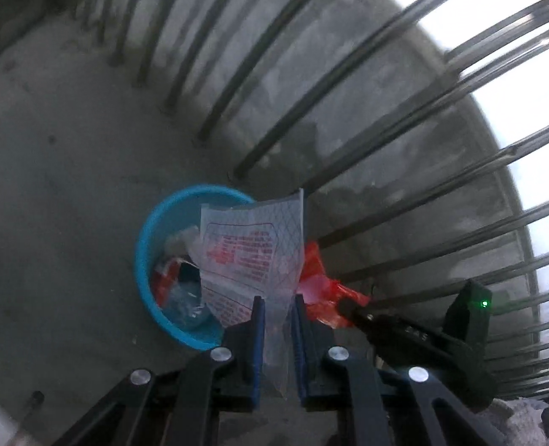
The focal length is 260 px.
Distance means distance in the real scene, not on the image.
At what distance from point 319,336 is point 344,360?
0.73 inches

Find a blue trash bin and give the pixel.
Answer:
[145,254]

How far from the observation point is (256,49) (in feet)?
1.51

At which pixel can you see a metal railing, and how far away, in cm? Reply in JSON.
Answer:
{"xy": [316, 98], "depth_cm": 48.2}

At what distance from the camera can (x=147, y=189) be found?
55.2 cm

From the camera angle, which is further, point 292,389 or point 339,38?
point 292,389

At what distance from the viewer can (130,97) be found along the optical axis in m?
0.59

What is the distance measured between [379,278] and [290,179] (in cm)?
48.3

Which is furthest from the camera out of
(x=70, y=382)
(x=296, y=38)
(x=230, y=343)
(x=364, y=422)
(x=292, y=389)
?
(x=292, y=389)

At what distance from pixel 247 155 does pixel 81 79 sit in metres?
0.57

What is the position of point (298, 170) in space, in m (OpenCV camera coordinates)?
(0.068, -0.153, 0.735)

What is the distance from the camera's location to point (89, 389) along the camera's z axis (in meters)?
0.34

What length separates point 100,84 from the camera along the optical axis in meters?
0.54

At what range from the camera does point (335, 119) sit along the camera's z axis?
575 millimetres

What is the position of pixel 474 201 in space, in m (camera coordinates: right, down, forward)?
(0.509, -0.065, 0.514)

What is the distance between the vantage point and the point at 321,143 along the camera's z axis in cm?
63.8

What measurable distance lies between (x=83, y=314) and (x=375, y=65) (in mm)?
770

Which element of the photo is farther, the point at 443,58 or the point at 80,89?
the point at 80,89

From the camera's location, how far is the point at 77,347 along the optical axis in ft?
1.17
